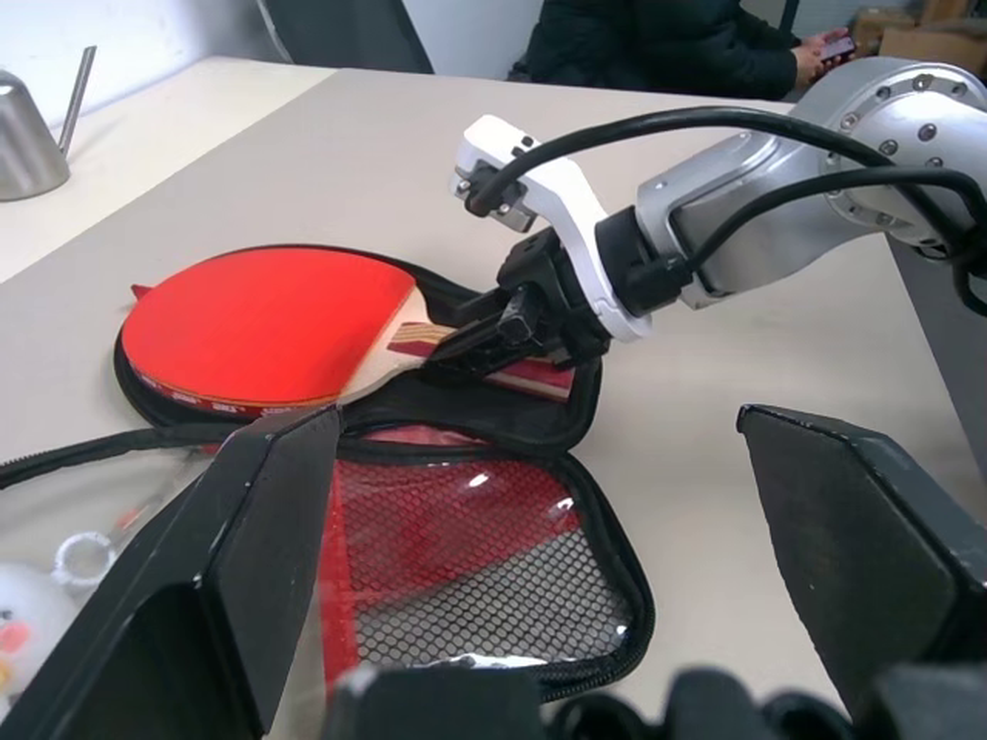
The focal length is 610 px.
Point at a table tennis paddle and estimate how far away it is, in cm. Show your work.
Pixel: (255, 332)
Edge pixels: (123, 351), (427, 307)
Span in the image = √((427 − 123)² + (351 − 307)²) = 307 px
Real span ≈ 16.5 cm
Distance from the camera = focal length × real span / span in the image = 610 × 16.5 / 307 = 32.8 cm
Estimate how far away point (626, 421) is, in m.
0.33
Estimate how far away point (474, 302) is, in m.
0.31
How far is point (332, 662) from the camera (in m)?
0.21
